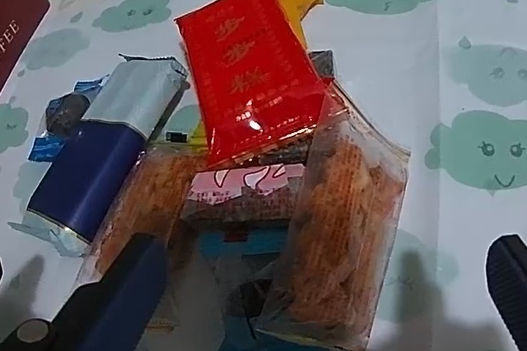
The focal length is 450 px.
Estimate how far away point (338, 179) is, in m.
0.166
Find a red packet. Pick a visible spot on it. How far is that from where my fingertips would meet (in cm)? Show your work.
Where the fingertips would meet: at (326, 235), depth ≈ 12.9 cm
Red packet: at (260, 91), depth ≈ 19.3 cm
Forward = object depth − fingertip depth = 19.3 − 12.9 = 6.4 cm
Right of the fingertips ≈ -2.8 cm
Down from the fingertips ≈ -4.5 cm
Straight-line distance = √(forward² + right² + down²) = √(6.4² + (-2.8)² + (-4.5)²) = 8.3 cm
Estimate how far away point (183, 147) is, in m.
0.215
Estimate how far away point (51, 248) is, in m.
0.197
